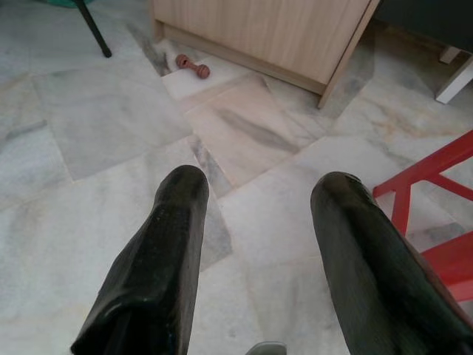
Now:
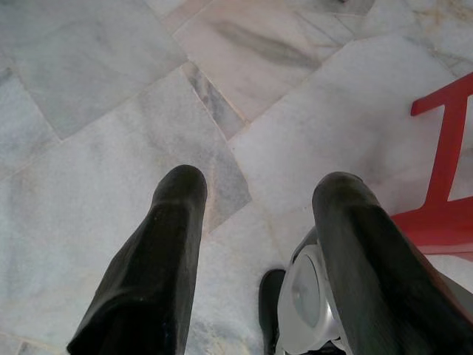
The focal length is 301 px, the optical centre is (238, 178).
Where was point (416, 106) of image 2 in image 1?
[376, 190]
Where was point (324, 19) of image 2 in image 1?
[303, 118]
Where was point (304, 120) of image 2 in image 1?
[284, 191]
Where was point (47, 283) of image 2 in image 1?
[24, 310]
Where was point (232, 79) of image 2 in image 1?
[227, 152]
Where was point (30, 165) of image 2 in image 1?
[40, 198]
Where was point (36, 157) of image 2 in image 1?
[47, 192]
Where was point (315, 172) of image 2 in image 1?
[290, 235]
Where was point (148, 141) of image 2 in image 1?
[148, 191]
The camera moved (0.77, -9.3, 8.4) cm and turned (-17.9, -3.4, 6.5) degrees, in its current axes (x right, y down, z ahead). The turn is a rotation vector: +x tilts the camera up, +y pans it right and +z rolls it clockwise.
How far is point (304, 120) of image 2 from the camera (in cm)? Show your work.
Same point in image 1: (284, 191)
Lens distortion: small
With the camera's turn undone = (284, 191) rotated by (17.9, 3.4, -6.5) degrees = (300, 88)
Shift in y = 88 − 120 = -32 px
Pixels from centre = 88 − 178 = -90 px
Depth = (focal length × move down − pixels from centre × move ahead) ÷ shift = (301 × (-9.3) − (-90) × 8.4) ÷ (-32) = (-2799.3 − (-756)) ÷ (-32) = -2043.3 ÷ (-32) = 63.9 cm
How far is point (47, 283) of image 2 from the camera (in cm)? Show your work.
Same point in image 1: (24, 310)
Lens distortion: small
With the camera's turn undone = (24, 310) rotated by (17.9, 3.4, -6.5) degrees = (76, 225)
Shift in y = 225 − 283 = -58 px
Pixels from centre = 225 − 178 = 47 px
Depth = (focal length × move down − pixels from centre × move ahead) ÷ shift = (301 × (-9.3) − 47 × 8.4) ÷ (-58) = (-2799.3 − 394.8) ÷ (-58) = -3194.1 ÷ (-58) = 55.1 cm
